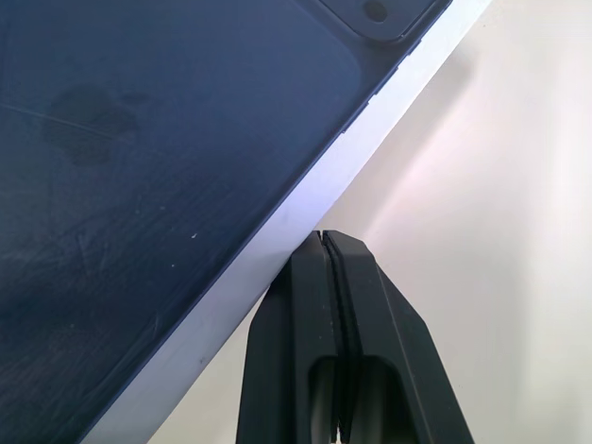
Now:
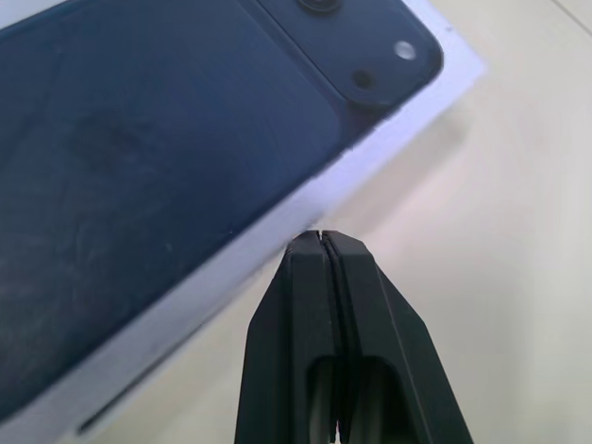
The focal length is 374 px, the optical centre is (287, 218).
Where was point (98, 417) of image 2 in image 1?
out of view
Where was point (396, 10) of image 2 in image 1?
out of view
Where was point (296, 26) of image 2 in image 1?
out of view
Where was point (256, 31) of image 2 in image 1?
out of view
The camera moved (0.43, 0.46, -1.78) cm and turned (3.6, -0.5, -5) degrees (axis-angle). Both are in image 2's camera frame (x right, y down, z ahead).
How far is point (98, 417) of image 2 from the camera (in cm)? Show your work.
Match in image 1: out of view, so can't triangulate
Depth by eye ≈ 8.3 cm
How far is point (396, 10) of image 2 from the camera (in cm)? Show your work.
Match in image 1: out of view, so can't triangulate
Depth by eye ≈ 12.7 cm
